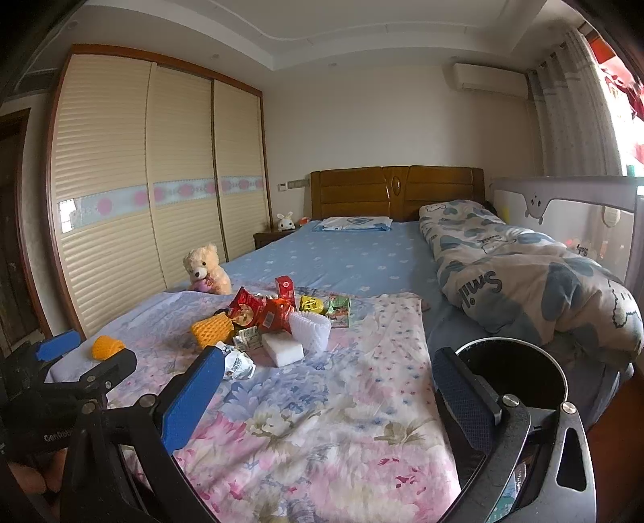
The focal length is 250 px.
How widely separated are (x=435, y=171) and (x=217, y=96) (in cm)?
225.4

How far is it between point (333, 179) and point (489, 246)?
183.4 centimetres

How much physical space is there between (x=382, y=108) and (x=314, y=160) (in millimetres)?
939

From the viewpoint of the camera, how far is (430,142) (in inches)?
79.38

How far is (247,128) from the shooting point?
2296 millimetres

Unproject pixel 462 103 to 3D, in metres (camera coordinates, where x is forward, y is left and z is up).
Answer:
(1.745, -1.336, 1.714)

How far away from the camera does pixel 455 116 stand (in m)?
1.824

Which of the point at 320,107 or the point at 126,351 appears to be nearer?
the point at 126,351

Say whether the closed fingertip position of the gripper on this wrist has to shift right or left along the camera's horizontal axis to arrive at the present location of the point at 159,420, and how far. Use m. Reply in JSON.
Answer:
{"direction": "left", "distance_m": 0.056}

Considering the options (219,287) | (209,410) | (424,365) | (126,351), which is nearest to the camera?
(126,351)

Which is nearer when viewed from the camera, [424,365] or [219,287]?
[424,365]

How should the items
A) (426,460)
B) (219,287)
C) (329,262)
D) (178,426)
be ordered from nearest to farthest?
(178,426)
(426,460)
(219,287)
(329,262)

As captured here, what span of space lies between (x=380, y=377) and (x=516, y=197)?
1718mm

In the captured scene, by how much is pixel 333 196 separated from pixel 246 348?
7.401ft

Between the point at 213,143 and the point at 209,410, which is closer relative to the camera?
the point at 209,410

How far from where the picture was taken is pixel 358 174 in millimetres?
2325

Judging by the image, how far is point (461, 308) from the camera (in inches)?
24.28

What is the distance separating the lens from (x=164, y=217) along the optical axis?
1522 millimetres

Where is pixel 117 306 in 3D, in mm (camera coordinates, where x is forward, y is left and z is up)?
(1160, 1350, -193)

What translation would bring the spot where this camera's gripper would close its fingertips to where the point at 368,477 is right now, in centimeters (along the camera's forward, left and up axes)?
(5.7, -4.0, -16.6)

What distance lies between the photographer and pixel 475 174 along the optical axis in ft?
6.315

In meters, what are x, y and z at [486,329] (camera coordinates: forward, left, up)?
(0.490, -0.376, -0.125)

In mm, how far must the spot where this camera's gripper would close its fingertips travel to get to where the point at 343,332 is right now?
350

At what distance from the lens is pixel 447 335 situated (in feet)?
1.691

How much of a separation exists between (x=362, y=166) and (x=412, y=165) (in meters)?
0.514

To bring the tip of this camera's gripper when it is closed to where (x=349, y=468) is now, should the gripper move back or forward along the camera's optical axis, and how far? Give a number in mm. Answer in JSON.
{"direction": "forward", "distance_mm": 71}

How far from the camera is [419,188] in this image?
84.92 inches
